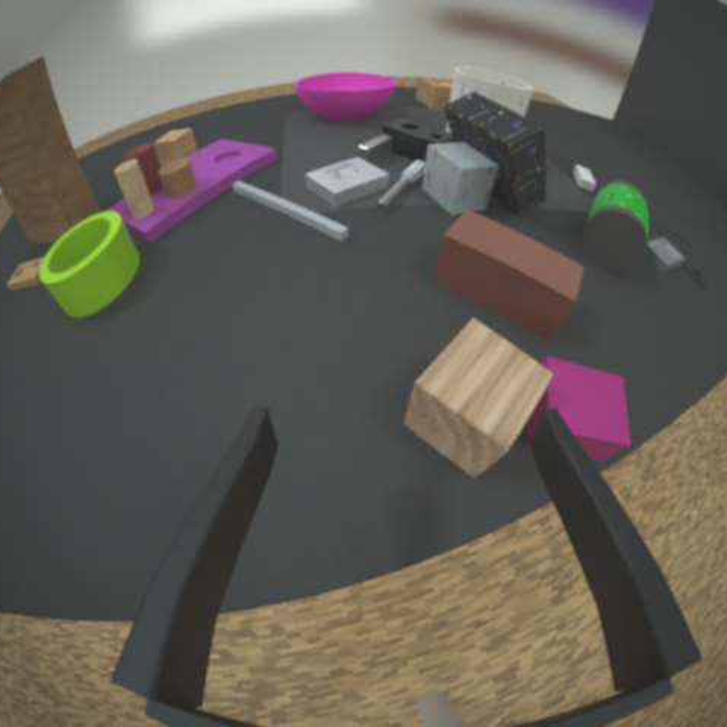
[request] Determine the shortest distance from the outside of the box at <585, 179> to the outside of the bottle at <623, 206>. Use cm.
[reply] 5.3
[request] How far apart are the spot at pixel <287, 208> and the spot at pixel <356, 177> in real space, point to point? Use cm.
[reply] 8.0
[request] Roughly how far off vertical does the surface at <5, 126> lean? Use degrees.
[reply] 0
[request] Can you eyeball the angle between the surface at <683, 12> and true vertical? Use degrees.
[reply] 0
